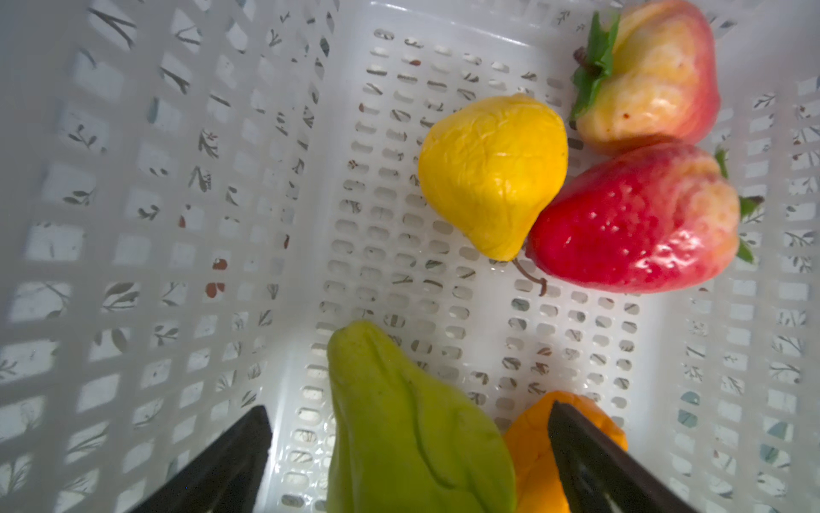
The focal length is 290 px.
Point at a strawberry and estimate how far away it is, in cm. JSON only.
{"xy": [636, 230], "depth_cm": 11.2}
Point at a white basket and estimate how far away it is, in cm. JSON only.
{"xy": [254, 114], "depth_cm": 9.8}
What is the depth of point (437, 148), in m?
0.105
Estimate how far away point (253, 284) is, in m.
0.113
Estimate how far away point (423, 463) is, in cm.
8.5
